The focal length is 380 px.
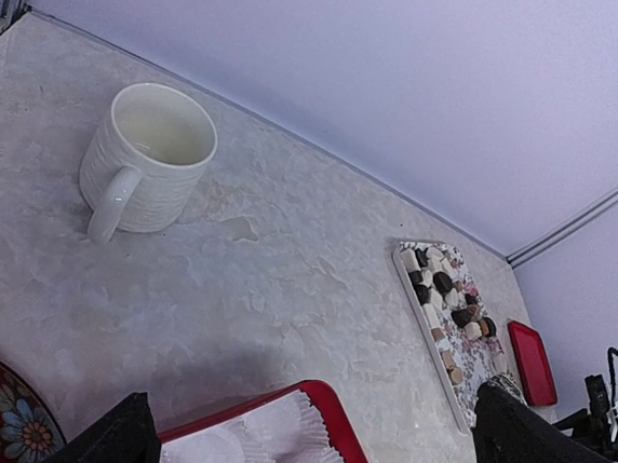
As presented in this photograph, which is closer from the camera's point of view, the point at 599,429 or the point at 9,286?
the point at 9,286

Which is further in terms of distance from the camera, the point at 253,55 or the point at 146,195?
the point at 253,55

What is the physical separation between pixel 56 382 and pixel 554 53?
28.16 inches

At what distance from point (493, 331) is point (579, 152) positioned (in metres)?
0.419

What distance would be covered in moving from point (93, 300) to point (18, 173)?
4.99 inches

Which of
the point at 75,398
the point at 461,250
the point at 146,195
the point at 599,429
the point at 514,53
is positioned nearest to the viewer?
the point at 75,398

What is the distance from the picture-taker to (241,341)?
31.2 centimetres

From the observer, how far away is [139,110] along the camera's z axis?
11.30 inches

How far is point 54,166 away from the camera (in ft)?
0.899

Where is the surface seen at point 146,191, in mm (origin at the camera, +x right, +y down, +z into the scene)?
(-118, -29, 259)

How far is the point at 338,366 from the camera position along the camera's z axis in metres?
0.364

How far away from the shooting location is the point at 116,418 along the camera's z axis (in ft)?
0.253

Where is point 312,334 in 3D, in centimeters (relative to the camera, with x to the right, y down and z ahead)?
(0.4, 10.1, 36.6)

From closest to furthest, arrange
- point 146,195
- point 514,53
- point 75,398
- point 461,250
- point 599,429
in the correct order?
point 75,398 → point 146,195 → point 599,429 → point 514,53 → point 461,250

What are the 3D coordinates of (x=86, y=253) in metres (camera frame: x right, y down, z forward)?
(-0.171, 0.017, 0.261)

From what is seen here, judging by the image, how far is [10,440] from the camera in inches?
5.98

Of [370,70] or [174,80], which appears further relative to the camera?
[370,70]

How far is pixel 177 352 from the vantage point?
0.269 metres

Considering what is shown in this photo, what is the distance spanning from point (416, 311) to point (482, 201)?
362 mm

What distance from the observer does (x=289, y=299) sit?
0.371 m

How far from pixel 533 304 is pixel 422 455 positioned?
69.6 cm

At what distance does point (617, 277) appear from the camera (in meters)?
0.703

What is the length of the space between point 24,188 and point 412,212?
0.578 meters
